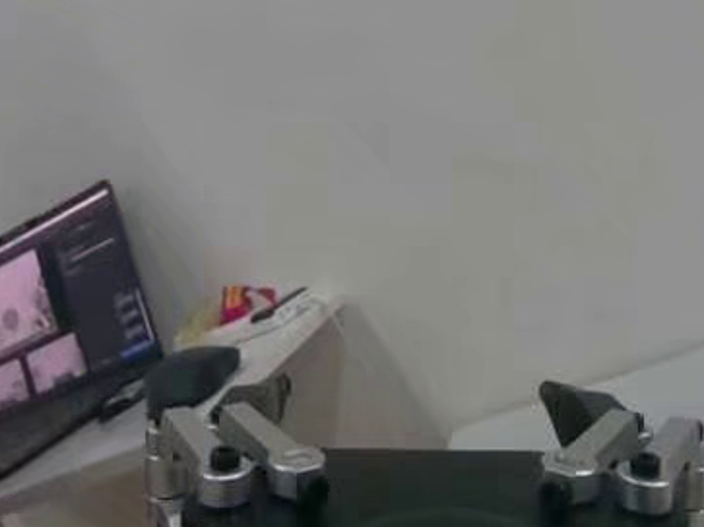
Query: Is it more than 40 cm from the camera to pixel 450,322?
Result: Yes
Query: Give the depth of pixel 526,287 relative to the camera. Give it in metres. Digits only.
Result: 0.695
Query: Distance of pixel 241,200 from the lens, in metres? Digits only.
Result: 0.786
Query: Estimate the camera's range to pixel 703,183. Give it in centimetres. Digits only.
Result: 61.0
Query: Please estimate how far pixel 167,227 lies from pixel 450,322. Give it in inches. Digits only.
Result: 14.9
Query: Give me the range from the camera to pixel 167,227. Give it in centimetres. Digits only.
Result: 82.9
